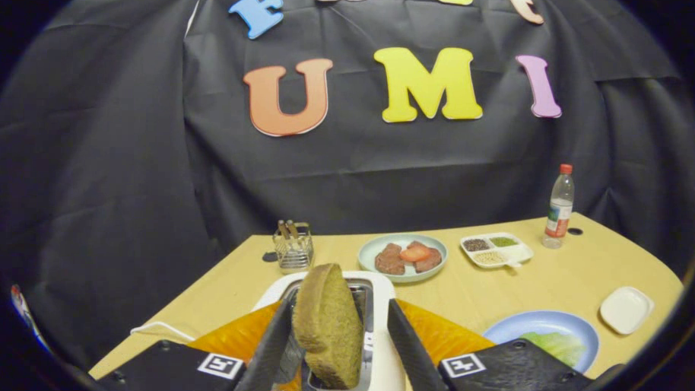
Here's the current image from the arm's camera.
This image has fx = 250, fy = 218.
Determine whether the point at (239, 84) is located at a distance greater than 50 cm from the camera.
yes
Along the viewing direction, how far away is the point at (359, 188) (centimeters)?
roughly 79.0 cm
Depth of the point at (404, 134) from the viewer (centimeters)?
roughly 75.0 cm
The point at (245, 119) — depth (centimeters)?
roughly 75.5 cm
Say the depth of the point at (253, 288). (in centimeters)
roughly 43.8 cm
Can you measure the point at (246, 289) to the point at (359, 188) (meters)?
roughly 0.496 m
